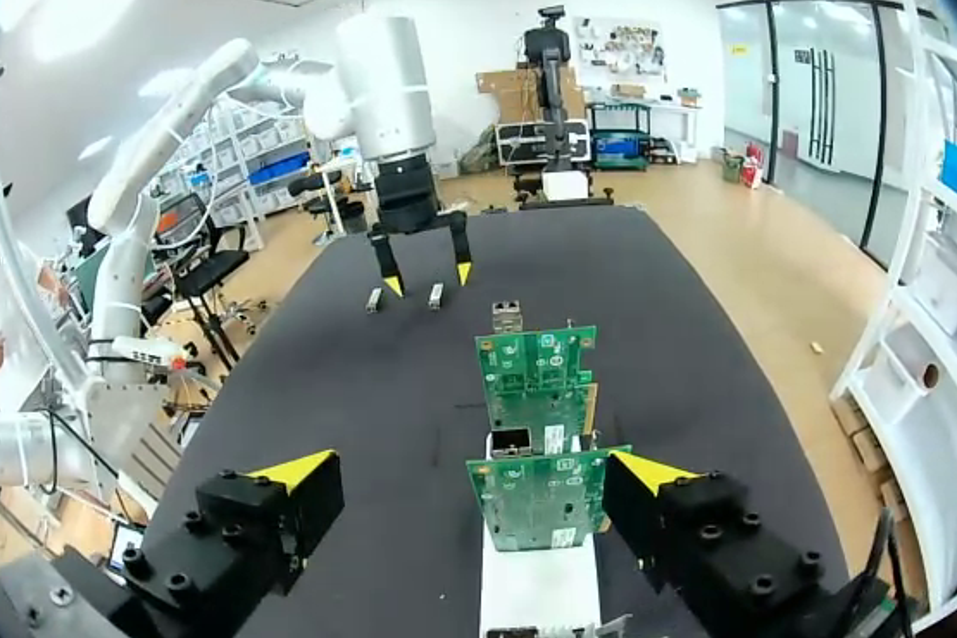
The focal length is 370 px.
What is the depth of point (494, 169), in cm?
335.3
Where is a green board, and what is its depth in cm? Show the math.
Location: (537, 385)
Edges: (486, 397), (592, 388)
Span in the image = √((592 - 486)² + (397 - 388)²) = 106 px
True span ≈ 6.5 cm
Distance = focal length × true span / span in the image = 370 × 6.5 / 106 = 22.7 cm
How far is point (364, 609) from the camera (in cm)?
19.5
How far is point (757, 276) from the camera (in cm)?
163.7
